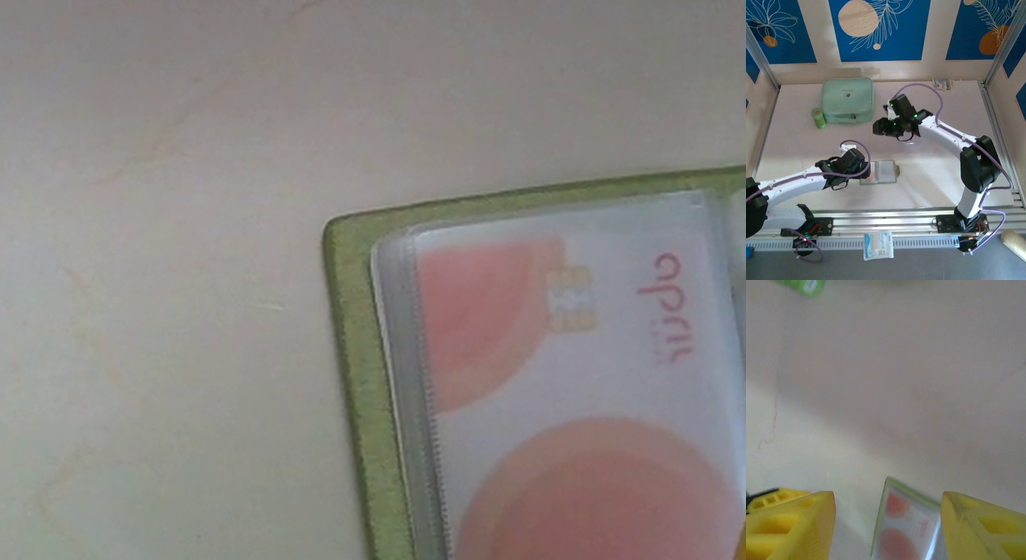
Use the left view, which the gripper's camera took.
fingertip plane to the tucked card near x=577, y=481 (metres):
0.041
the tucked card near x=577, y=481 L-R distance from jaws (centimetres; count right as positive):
+4.5
